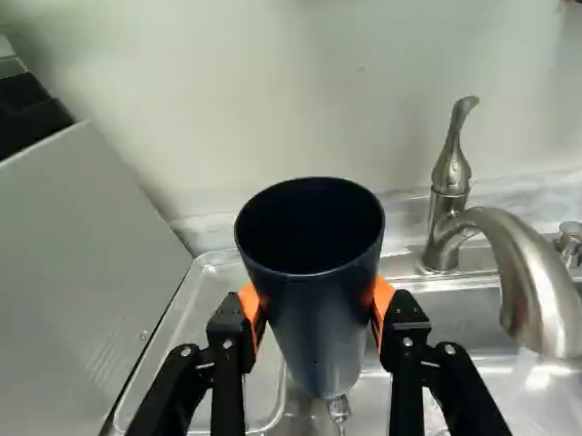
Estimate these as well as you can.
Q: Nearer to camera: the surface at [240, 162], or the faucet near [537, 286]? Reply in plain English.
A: Between the faucet near [537, 286] and the surface at [240, 162], the nearer to the camera turns out to be the faucet near [537, 286].
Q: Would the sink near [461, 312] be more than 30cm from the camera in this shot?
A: Yep
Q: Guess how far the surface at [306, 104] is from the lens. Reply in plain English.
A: The surface at [306, 104] appears at a camera distance of 38.5cm.
